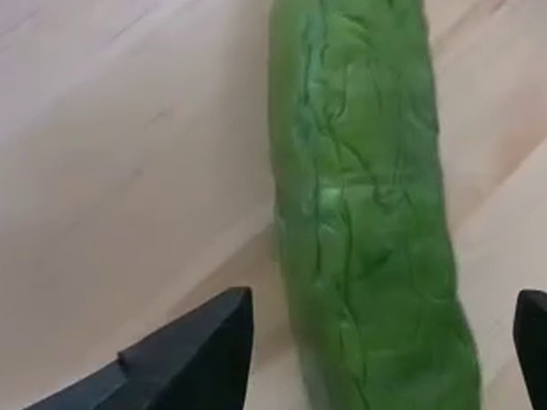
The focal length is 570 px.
Of the spot at pixel (x=382, y=30) and the spot at pixel (x=218, y=129), the shallower in depth is the spot at pixel (x=382, y=30).
The range from the camera to the green cucumber at (x=366, y=248) is 10.5 centimeters.
From the viewpoint of this photo, the spot at pixel (x=159, y=229) is 12.7 centimeters away.
Taking depth into account, the spot at pixel (x=349, y=396) and the green cucumber at (x=366, y=248) are 2.9 centimeters apart.
